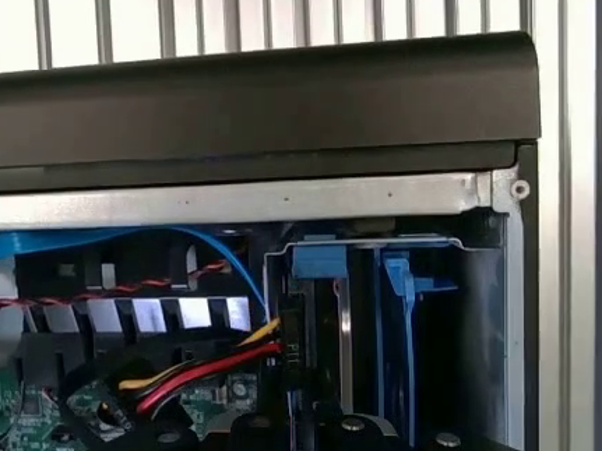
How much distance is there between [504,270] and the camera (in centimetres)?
15.9

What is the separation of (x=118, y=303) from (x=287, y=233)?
9.9 cm

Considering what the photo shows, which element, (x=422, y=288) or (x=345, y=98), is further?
(x=422, y=288)

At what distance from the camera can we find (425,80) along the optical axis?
14.9 cm

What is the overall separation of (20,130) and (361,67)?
0.100 m

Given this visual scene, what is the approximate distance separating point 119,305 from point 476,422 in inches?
5.91

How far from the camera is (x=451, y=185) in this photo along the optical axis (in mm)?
151

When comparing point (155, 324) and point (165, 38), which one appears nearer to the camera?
point (155, 324)

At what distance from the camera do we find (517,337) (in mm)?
155

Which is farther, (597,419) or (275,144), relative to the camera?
(597,419)

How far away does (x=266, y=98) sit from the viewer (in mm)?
151

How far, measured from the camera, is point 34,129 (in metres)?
0.156

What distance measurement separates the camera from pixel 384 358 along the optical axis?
0.691ft

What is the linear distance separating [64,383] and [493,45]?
22.2 cm

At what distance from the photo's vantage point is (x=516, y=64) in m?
0.148

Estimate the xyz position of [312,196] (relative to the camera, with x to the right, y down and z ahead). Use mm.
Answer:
(3, -8, 154)

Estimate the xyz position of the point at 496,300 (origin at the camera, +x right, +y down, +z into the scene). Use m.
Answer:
(0.062, 0.024, 0.180)
